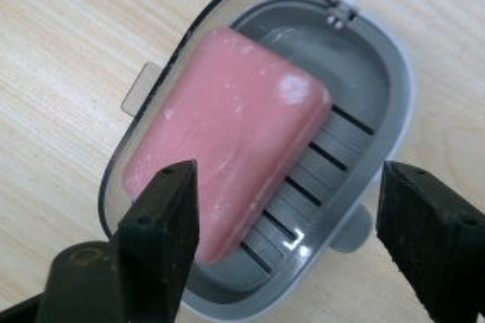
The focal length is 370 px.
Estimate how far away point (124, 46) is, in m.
0.181
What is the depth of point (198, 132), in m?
0.157
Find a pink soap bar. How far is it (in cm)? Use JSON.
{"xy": [242, 114], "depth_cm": 15.2}
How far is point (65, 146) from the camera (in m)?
0.192
